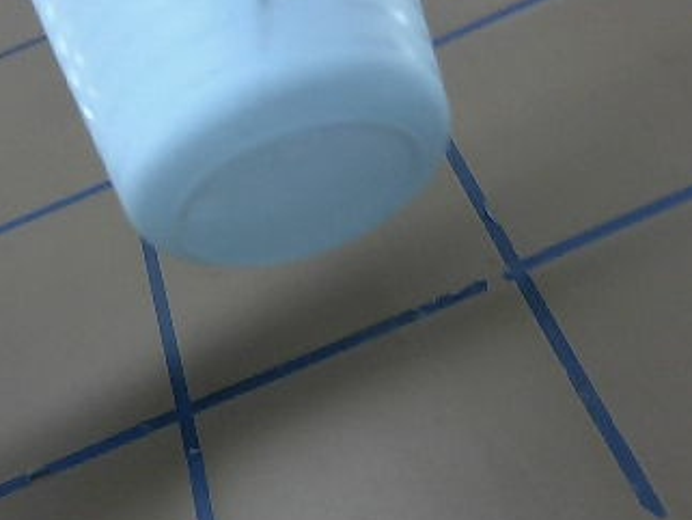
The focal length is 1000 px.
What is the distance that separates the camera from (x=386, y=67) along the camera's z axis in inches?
5.93

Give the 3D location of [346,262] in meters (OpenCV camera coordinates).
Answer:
(0.000, 0.001, 0.707)

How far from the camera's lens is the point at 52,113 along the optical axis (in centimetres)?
90.4

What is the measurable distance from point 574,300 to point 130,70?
0.515 meters

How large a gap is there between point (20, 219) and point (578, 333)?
0.470 meters

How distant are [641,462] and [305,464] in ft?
0.648

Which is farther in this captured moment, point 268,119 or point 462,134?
point 462,134

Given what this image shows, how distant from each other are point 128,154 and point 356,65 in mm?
38

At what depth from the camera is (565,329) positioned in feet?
2.054

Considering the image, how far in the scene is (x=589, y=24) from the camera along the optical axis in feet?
2.560

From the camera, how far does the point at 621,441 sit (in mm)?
573

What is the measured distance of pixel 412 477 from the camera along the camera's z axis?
59.5 cm

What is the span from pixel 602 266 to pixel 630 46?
8.07 inches

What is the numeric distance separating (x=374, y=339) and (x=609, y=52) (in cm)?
29.4

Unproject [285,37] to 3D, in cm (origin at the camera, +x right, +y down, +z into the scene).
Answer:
(-0.9, -3.3, 14.7)

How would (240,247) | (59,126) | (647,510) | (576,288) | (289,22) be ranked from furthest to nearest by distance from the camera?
(59,126), (576,288), (647,510), (240,247), (289,22)

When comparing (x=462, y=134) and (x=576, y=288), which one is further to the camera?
(x=462, y=134)

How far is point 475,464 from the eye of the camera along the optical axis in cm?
58.9

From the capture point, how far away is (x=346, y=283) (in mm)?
695

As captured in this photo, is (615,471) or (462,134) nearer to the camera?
(615,471)

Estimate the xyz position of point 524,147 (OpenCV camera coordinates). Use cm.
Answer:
(13.0, -8.1, 72.4)

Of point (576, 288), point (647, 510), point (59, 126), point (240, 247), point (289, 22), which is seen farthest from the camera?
point (59, 126)

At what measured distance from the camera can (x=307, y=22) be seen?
0.149 meters
